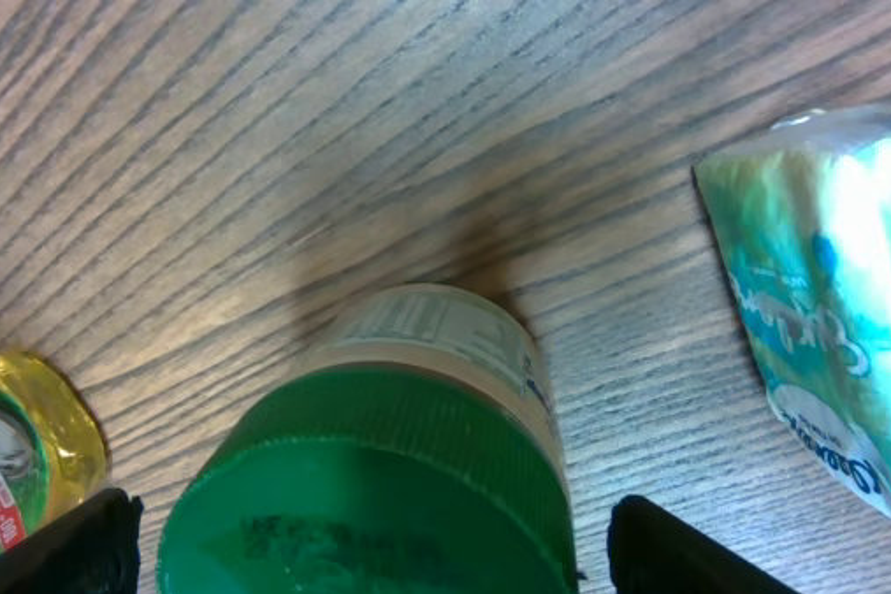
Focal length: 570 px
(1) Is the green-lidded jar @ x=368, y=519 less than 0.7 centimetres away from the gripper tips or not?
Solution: No.
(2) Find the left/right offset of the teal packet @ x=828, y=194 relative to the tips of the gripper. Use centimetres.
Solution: 6.8 centimetres right.
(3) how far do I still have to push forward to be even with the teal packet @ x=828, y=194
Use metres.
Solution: Approx. 0.016 metres.
